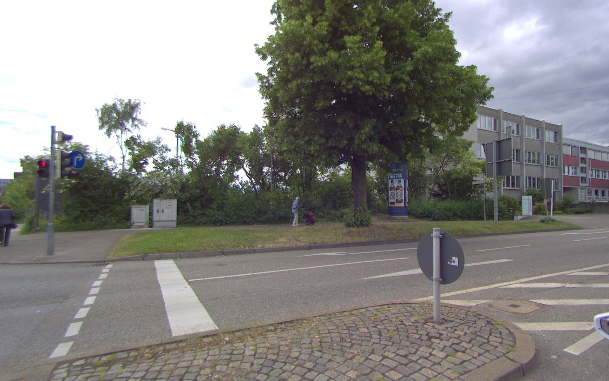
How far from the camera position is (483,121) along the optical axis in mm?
36810

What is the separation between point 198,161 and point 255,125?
13.1 ft

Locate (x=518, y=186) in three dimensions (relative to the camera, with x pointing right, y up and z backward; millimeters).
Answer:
(27111, 782, -39961)

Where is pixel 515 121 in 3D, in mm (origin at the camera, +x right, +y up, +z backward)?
(27037, 8814, -40445)

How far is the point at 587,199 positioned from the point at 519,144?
1290 cm

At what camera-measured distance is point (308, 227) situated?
1288cm

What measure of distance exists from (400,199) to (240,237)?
14314 mm

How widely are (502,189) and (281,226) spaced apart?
34721mm

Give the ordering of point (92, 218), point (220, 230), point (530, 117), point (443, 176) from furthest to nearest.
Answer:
point (530, 117) → point (443, 176) → point (92, 218) → point (220, 230)

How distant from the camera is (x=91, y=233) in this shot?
1157cm

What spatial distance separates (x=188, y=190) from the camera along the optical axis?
17721mm

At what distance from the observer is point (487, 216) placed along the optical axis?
1944 centimetres

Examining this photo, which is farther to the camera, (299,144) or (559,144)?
(559,144)

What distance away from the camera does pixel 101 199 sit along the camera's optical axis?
618 inches

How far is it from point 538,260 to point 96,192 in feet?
59.0

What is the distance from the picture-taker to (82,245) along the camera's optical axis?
30.6 feet

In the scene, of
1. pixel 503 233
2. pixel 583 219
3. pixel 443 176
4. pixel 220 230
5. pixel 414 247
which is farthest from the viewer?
pixel 443 176

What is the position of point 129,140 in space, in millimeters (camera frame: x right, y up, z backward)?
(-9423, 2681, -16616)

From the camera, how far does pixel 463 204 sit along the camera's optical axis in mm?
23256

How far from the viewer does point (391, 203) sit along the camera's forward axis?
22.1 metres

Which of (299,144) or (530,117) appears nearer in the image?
(299,144)

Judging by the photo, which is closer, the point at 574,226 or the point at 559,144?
the point at 574,226

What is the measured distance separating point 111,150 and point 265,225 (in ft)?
28.4
